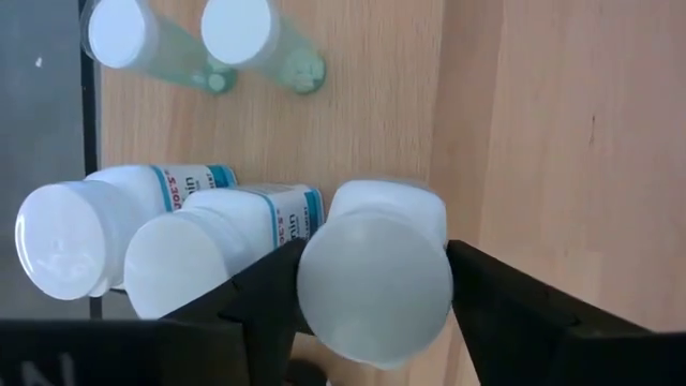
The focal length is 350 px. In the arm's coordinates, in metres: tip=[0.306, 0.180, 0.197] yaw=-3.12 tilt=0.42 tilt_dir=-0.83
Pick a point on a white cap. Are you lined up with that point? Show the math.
White cap: at (373, 281)
Going straight down, the gripper lands at: (378, 256)
Offset right in the image ~ 0.004 m
Offset up in the image ~ -0.001 m
Image right, in the arm's axes = (cos(yaw), sin(yaw)) = (cos(-3.12), sin(-3.12)) = (-1.000, -0.022)
Image up, in the arm's axes = (-sin(yaw), cos(yaw)) = (0.022, -1.000)
Move = offset right * image right + offset up * image up = 0.004 * (-1.000, -0.022) + (-0.001) * (0.022, -1.000) = (-0.004, 0.001) m
New position = tip + move = (0.306, 0.180) + (-0.004, 0.001) = (0.302, 0.181) m
Length of the move = sqrt((-0.004)**2 + 0.001**2) = 0.004 m
Lined up (within 0.02 m)? 0.004 < 0.02, so yes
